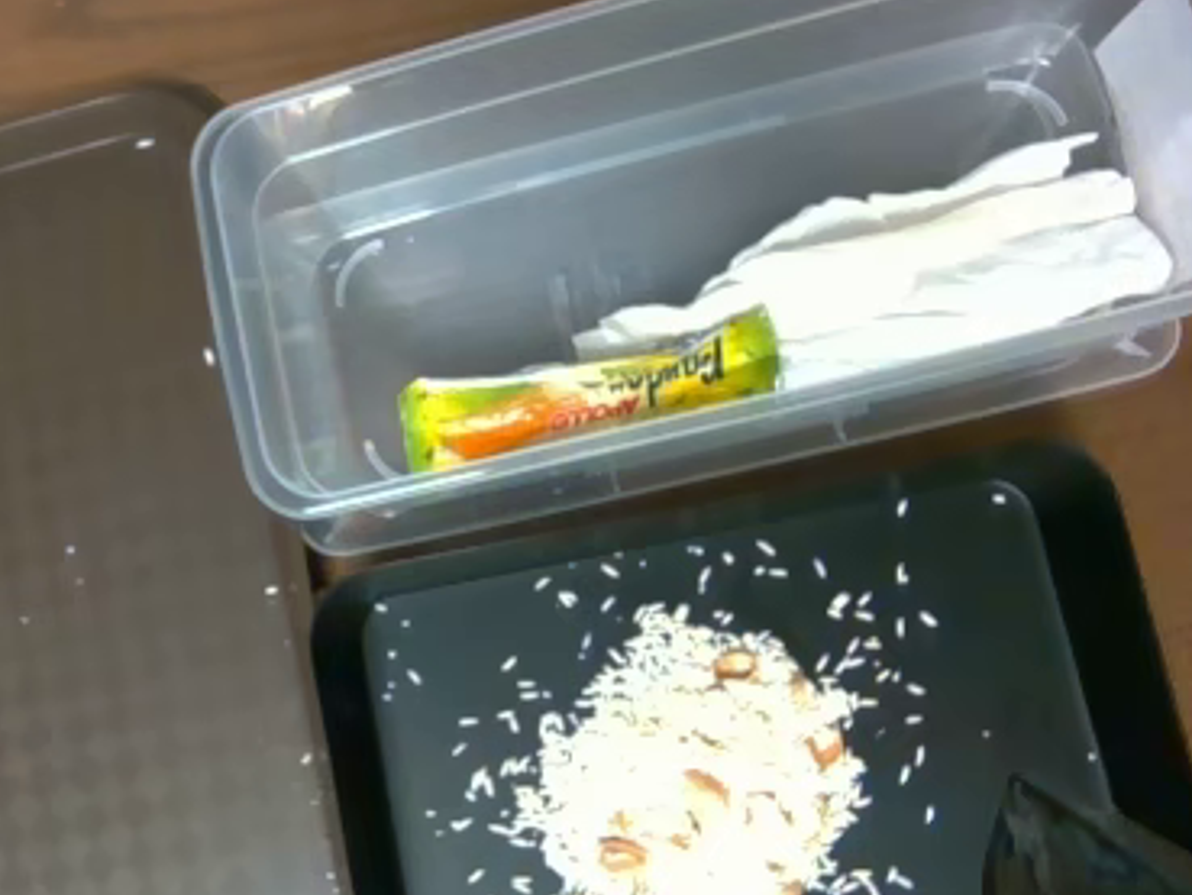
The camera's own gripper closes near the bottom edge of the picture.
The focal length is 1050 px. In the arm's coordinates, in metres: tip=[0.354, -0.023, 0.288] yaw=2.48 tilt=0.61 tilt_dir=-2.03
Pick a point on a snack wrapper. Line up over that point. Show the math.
Snack wrapper: pixel (470, 418)
Going straight down, the gripper lands at: (567, 709)
Gap right in the picture ≈ -0.032 m
Gap up in the picture ≈ 0.102 m
Picture right, in the arm's axes = (cos(yaw), sin(yaw)) = (cos(2.48), sin(2.48)) = (-0.789, 0.614)
Picture up, in the arm's axes = (-sin(yaw), cos(yaw)) = (-0.614, -0.789)
Move = gap right * picture right + gap up * picture up = -0.032 * (-0.789, 0.614) + 0.102 * (-0.614, -0.789) = (-0.037, -0.100) m
Target = tip + move = (0.354, -0.023) + (-0.037, -0.100) = (0.317, -0.123) m
Length of the move = sqrt((-0.037)^2 + (-0.100)^2) = 0.107 m
Lined up already (within 0.02 m)? 0.107 >= 0.02, so no
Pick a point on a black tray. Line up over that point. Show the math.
Black tray: pixel (1035, 663)
Going straight down, the gripper lands at: (567, 709)
Gap right in the picture ≈ 0.162 m
Gap up in the picture ≈ 0.018 m
Picture right, in the arm's axes = (cos(yaw), sin(yaw)) = (cos(2.48), sin(2.48)) = (-0.789, 0.614)
Picture up, in the arm's axes = (-sin(yaw), cos(yaw)) = (-0.614, -0.789)
Move = gap right * picture right + gap up * picture up = 0.162 * (-0.789, 0.614) + 0.018 * (-0.614, -0.789) = (-0.139, 0.085) m
Target = tip + move = (0.354, -0.023) + (-0.139, 0.085) = (0.215, 0.062) m
Length of the move = sqrt((-0.139)^2 + 0.085^2) = 0.163 m
Lined up already (within 0.02 m)? 0.163 >= 0.02, so no
